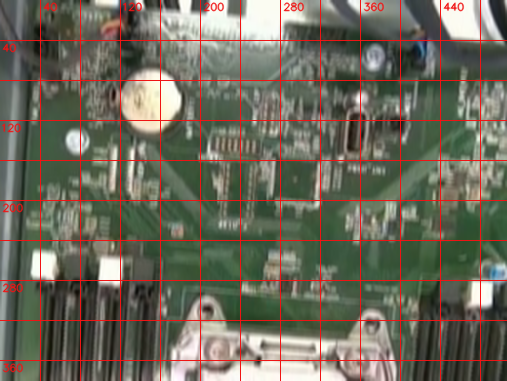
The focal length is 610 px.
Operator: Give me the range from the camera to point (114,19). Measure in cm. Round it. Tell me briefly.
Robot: That's 19 cm.
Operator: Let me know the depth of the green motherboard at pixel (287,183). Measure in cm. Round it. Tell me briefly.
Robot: Roughly 21 cm.
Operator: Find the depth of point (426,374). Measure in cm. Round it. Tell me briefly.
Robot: Close to 20 cm.
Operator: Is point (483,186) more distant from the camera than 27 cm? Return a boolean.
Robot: false
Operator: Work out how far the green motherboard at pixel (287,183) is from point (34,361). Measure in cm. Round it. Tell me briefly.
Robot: About 10 cm, straight-line.
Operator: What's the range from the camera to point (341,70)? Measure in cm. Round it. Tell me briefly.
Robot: Depth: 21 cm.
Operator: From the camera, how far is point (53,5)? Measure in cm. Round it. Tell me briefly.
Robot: Close to 21 cm.
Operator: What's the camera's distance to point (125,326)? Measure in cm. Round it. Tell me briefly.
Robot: Looks like 20 cm.
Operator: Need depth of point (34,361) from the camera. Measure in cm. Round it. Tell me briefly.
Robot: Somewhere near 20 cm.
